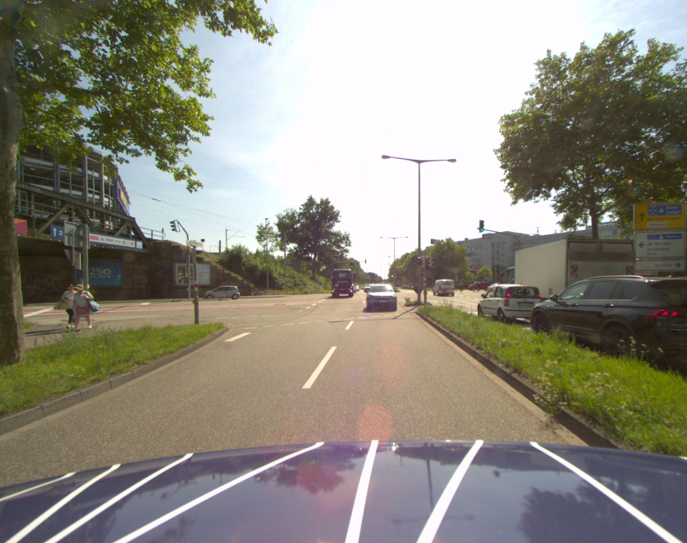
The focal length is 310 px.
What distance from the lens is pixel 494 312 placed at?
11.6 metres

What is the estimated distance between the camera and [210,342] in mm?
9101

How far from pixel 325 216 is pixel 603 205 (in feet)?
183

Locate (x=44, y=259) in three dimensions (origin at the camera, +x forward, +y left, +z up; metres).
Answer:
(32.54, 28.00, 1.00)

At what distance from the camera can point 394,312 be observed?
59.1ft

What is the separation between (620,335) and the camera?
5202mm

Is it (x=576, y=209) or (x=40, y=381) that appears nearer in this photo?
(x=40, y=381)

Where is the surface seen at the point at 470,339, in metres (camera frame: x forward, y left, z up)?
(6.66, -2.88, -1.53)

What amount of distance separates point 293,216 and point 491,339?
6519 centimetres

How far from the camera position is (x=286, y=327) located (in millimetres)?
12604

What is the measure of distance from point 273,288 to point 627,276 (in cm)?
3982

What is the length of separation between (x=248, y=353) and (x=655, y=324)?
27.0 feet

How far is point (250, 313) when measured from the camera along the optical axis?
759 inches

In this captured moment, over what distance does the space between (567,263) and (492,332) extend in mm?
5974

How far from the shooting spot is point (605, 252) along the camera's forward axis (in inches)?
409

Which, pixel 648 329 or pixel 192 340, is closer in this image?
pixel 648 329

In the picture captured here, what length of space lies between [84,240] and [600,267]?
22920mm

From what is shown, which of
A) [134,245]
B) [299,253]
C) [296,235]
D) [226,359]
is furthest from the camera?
[299,253]

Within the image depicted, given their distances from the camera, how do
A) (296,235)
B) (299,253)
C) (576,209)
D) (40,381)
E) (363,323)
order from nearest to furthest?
(40,381) → (363,323) → (576,209) → (296,235) → (299,253)

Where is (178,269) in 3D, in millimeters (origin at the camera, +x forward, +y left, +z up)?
(37204, 18409, 68)

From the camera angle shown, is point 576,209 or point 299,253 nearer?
point 576,209

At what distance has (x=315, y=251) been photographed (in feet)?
222

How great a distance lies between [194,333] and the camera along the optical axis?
10314 millimetres
